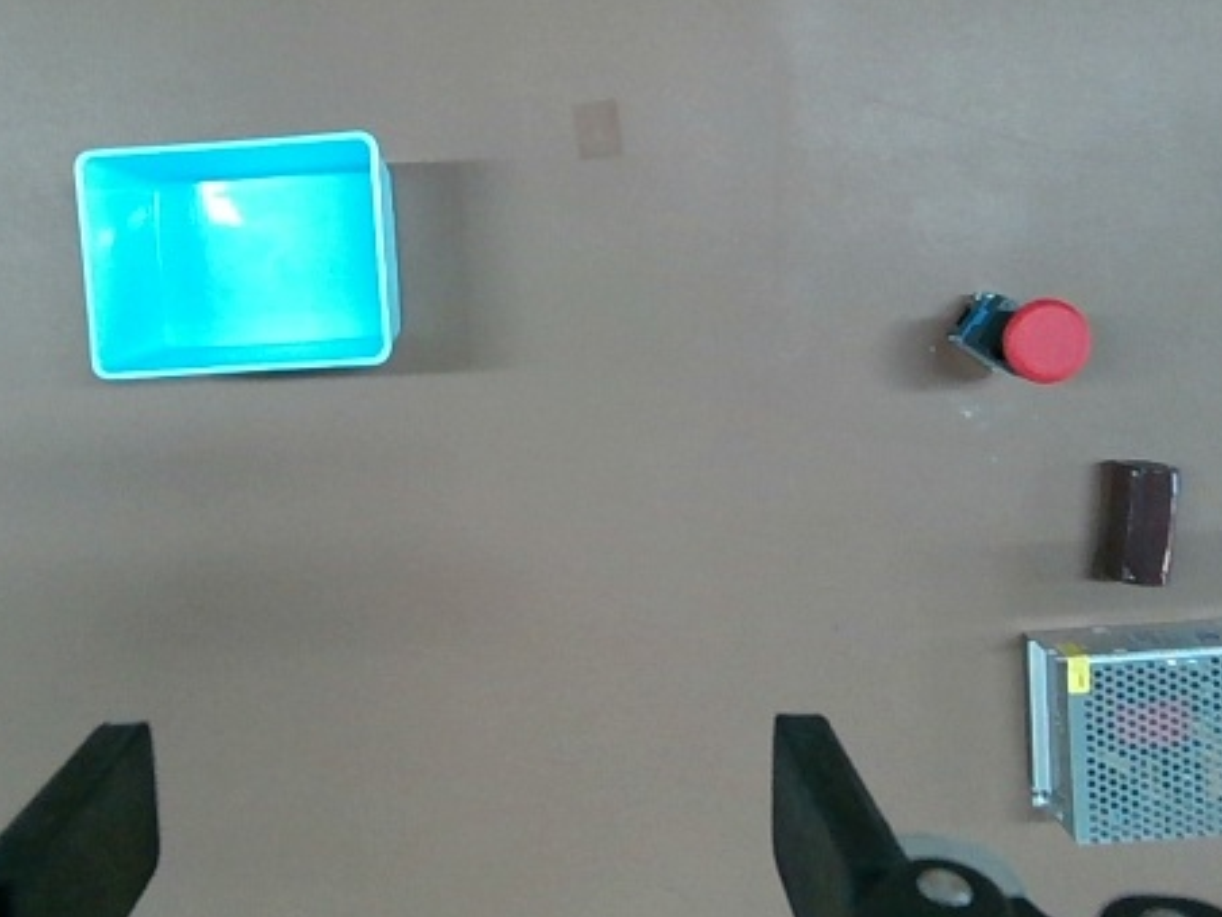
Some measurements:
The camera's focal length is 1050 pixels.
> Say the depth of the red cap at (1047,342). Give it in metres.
Estimated at 0.472 metres.
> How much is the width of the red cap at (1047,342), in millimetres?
Roughly 38 millimetres.
